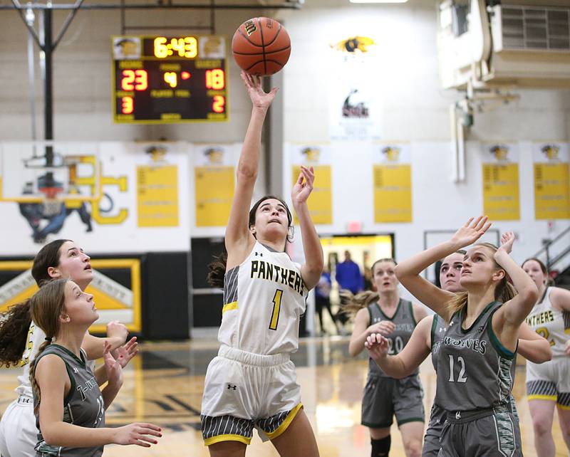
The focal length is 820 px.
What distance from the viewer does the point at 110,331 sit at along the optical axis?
4035 mm

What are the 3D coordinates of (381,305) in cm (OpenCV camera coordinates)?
(71, 56, 602)

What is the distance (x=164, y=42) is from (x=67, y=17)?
11.9ft

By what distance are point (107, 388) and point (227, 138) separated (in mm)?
13117

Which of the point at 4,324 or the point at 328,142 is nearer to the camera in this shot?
the point at 4,324

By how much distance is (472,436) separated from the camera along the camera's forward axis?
3.55 m

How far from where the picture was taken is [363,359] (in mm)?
13250

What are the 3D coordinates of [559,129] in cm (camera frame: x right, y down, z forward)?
(575, -206, 1716)

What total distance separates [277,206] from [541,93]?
14488 mm

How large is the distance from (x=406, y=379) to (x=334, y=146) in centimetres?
1106

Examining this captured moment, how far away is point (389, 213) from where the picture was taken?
16578mm

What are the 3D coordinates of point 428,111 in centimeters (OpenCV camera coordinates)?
(294, -240, 1677)

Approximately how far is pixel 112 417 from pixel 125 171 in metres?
8.31

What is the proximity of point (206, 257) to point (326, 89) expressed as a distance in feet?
13.6

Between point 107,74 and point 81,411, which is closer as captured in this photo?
point 81,411

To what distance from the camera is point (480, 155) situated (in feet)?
55.4

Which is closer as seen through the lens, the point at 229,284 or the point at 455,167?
the point at 229,284

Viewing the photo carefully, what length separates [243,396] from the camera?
3.69 meters

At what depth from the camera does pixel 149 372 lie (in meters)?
11.8

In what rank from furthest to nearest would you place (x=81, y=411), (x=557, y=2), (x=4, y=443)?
(x=557, y=2), (x=4, y=443), (x=81, y=411)

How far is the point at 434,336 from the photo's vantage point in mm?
4031

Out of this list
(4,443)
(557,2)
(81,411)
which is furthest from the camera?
(557,2)

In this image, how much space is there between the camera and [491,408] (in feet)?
11.7
